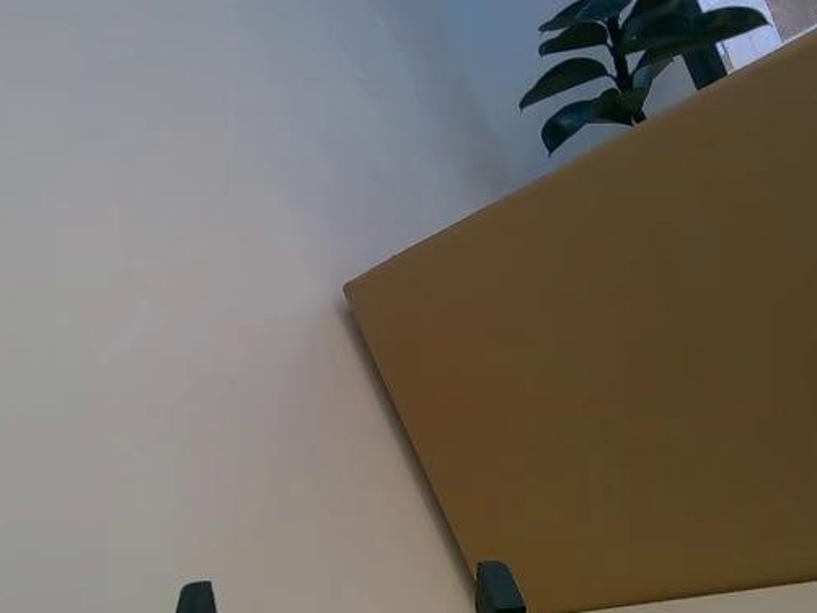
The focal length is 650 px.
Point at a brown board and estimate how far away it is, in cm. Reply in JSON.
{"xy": [628, 375], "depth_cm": 72.5}
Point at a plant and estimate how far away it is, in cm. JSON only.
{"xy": [628, 49], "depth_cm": 151.0}
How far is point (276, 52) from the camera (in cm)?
93.7
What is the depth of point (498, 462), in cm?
81.4
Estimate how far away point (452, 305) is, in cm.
80.0
